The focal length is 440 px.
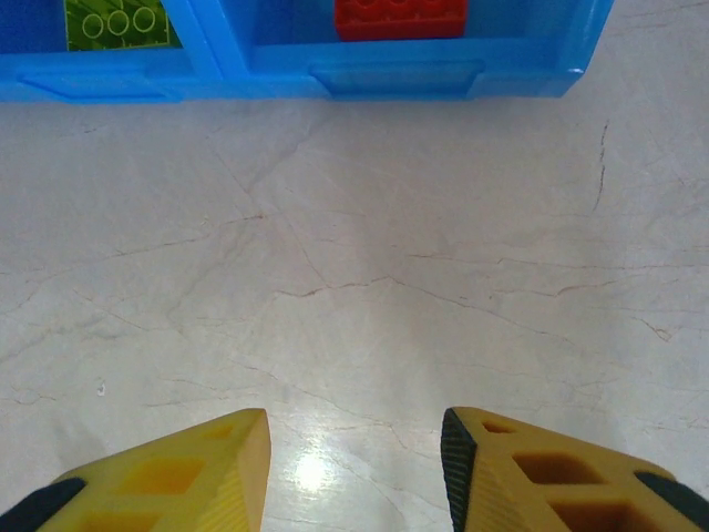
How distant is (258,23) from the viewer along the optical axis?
0.198m

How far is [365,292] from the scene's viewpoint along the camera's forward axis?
0.816 ft

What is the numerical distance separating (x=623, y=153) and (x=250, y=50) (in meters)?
0.189

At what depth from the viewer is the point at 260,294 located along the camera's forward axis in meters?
0.260

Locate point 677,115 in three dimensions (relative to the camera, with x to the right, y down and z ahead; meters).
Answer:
(0.163, -0.075, 0.214)

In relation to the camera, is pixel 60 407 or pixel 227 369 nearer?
pixel 227 369

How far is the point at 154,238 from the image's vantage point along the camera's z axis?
27.1cm

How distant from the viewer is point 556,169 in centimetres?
22.6

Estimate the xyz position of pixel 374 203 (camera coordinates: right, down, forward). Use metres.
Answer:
(0.014, -0.036, 0.244)

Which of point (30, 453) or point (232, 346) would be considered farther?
point (30, 453)

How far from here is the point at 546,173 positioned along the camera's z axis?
0.227 m

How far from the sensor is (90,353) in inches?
11.23

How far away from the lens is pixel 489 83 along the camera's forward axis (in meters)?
0.185

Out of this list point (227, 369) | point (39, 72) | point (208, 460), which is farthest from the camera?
point (227, 369)

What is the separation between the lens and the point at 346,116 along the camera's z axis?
0.244 metres

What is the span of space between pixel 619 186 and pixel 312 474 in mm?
235

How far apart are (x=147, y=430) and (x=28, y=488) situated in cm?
10.7

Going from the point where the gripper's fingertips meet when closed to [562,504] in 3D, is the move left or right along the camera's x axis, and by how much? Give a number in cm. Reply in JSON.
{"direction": "right", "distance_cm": 2.7}

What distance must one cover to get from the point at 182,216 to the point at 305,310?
3.77 inches

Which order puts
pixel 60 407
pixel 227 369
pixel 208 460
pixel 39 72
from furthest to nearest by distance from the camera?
1. pixel 60 407
2. pixel 227 369
3. pixel 39 72
4. pixel 208 460

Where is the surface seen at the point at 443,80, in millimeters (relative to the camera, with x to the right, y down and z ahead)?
(42, -83, 191)

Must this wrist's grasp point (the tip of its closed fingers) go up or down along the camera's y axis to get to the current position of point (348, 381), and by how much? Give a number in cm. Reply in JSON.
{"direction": "down", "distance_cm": 3.2}

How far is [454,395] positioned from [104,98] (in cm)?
25.5

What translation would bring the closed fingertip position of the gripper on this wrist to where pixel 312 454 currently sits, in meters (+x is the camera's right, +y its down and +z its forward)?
(-0.023, 0.078, 0.169)

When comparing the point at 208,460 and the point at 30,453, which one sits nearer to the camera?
the point at 208,460

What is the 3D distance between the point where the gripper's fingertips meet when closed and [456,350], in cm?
16.0

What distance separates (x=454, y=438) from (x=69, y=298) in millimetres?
288
